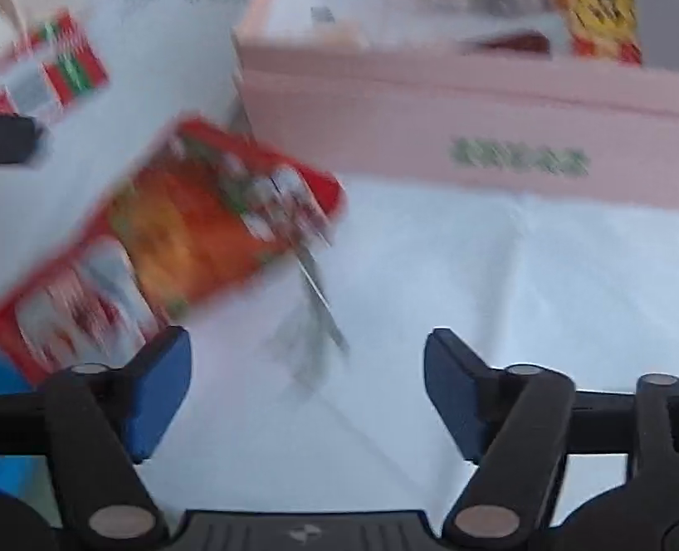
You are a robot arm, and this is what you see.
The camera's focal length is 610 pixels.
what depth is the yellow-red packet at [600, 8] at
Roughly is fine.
233 mm
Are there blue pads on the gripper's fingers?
Yes, on both fingers.
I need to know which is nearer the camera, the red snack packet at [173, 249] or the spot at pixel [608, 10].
the red snack packet at [173, 249]
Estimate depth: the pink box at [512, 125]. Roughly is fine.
190 mm
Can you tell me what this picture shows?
A blurry view past a gripper's dark jaws shows a red and orange packet lying on a white surface near a pink box with some items in it.
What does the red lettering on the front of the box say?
The marking is green, and too blurry to read.
